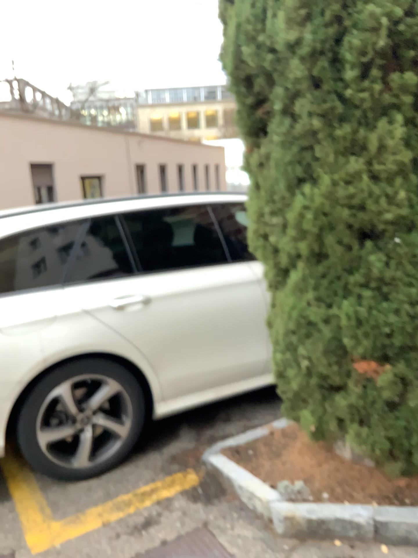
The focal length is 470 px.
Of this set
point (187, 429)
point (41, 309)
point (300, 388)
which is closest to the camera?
point (300, 388)

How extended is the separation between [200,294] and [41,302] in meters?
0.86

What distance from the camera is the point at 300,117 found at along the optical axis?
168cm

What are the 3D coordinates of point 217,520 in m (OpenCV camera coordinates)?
(0.04, 1.09, 2.08)

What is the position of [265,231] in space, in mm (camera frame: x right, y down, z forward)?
(250, -182, 2057)

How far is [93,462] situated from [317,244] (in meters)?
1.70

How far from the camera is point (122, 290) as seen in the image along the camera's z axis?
8.38 feet

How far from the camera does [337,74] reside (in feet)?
5.13

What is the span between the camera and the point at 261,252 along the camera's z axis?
211cm

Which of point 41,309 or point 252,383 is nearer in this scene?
point 41,309

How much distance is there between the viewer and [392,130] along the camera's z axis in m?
1.55

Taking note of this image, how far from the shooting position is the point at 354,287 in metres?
1.75

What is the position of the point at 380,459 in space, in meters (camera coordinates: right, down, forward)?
(0.74, 0.80, 2.02)

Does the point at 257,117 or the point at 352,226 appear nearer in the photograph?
the point at 352,226

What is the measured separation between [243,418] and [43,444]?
123cm

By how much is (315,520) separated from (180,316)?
122cm

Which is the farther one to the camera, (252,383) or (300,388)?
(252,383)

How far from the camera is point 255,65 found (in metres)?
1.74

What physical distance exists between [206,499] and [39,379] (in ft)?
3.27

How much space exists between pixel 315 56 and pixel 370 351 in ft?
3.57

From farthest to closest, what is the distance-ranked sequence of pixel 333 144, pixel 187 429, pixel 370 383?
1. pixel 187 429
2. pixel 370 383
3. pixel 333 144

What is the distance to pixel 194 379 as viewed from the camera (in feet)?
9.04

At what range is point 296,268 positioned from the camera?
1926 mm
